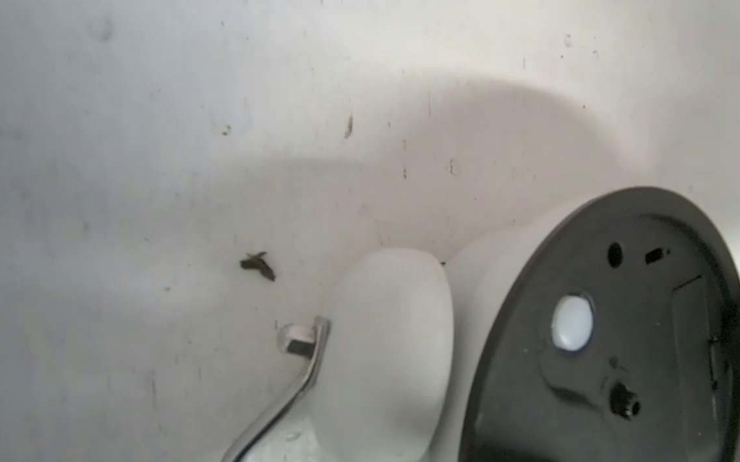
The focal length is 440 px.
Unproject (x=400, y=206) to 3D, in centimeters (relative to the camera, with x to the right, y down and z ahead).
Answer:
(1.0, -0.6, 13.1)

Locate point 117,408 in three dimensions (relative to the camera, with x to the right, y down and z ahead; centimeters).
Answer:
(-5.3, 3.6, 10.5)

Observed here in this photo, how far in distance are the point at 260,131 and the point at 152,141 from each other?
23 mm

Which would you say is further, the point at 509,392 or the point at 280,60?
the point at 280,60

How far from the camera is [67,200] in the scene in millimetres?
103

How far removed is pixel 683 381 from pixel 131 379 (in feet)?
0.473

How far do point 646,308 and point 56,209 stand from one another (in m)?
0.139

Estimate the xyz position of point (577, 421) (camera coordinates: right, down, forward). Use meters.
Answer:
(0.051, 0.044, 0.097)

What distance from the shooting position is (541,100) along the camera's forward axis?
0.154 m

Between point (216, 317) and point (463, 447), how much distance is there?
2.54 inches

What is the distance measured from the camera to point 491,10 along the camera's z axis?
145mm

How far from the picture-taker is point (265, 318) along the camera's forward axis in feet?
0.383

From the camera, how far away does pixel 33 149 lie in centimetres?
10.2

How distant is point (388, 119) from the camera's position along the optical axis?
0.428 ft

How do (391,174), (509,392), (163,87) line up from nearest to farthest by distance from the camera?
1. (509,392)
2. (163,87)
3. (391,174)

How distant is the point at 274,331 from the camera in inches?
4.64

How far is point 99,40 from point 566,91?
0.462ft

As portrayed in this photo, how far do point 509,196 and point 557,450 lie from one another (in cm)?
8.0

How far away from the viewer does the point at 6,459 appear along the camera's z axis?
0.099 meters

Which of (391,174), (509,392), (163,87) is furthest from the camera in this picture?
(391,174)

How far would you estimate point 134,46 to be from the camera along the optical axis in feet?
0.355

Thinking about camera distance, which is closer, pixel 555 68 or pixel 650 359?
pixel 650 359
